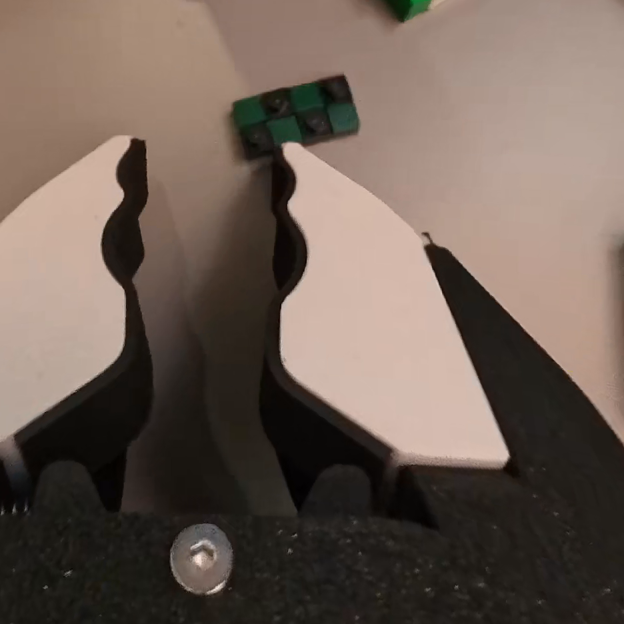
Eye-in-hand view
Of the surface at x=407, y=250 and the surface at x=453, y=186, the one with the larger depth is the surface at x=453, y=186.
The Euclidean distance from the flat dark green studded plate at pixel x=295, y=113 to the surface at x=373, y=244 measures 6.3 centimeters.
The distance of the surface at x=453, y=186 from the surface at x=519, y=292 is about 3.1 centimeters.
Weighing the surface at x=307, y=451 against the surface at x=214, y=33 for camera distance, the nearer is the surface at x=307, y=451.
